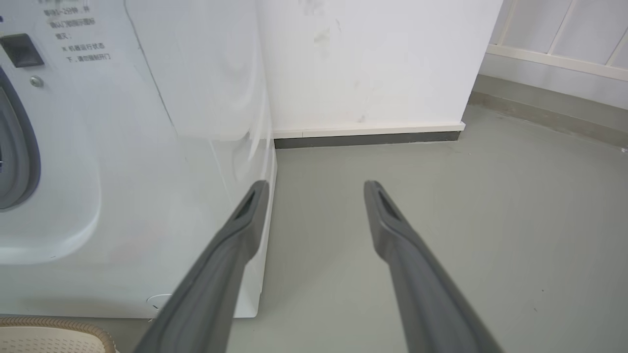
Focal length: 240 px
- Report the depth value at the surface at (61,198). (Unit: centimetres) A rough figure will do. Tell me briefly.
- About 26 centimeters.
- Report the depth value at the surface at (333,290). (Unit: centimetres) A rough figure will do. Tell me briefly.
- About 50 centimeters.
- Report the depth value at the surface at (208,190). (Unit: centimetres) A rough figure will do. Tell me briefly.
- About 25 centimeters.
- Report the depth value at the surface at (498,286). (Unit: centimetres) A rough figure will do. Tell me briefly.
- About 49 centimeters.
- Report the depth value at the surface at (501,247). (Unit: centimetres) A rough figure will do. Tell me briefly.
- About 56 centimeters.
